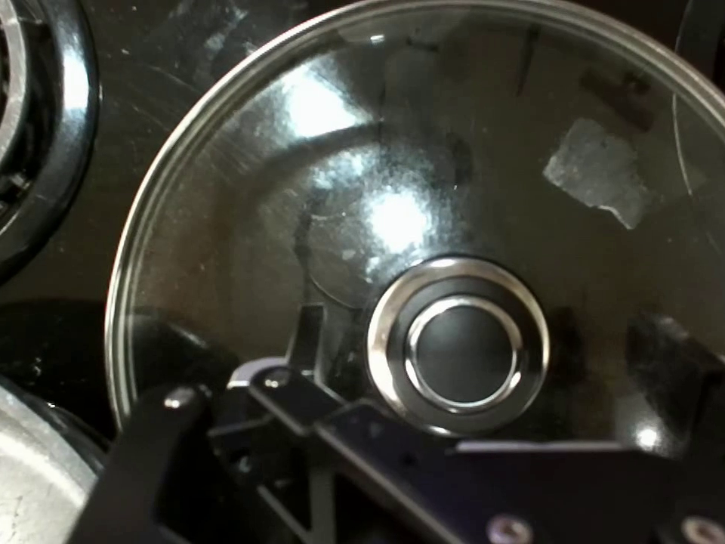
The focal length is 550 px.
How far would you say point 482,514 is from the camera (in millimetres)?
71

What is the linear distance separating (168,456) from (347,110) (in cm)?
16.1

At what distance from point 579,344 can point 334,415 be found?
0.14 m

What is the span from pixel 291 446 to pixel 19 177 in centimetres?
18.8

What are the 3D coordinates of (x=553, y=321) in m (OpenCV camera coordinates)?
(0.074, 0.019, 0.212)

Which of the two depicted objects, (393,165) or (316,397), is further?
(393,165)

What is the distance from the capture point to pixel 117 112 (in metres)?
0.23

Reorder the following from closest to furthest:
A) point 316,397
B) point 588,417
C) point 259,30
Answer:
1. point 316,397
2. point 588,417
3. point 259,30

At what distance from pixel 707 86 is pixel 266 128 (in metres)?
0.17

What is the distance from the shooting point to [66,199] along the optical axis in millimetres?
229

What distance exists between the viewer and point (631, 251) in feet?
0.69

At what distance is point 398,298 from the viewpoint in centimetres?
19.4

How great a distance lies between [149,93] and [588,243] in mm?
186

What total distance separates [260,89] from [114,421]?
0.460 feet

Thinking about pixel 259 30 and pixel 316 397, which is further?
pixel 259 30

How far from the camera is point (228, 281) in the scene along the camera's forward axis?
0.728 feet

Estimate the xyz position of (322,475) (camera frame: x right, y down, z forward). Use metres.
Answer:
(-0.007, 0.035, 0.094)

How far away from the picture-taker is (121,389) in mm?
214

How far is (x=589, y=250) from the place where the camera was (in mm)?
211

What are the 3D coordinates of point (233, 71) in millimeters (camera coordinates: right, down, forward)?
(-50, -78, 217)

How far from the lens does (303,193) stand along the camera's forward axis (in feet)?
0.73

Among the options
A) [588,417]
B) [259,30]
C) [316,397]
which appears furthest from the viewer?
[259,30]
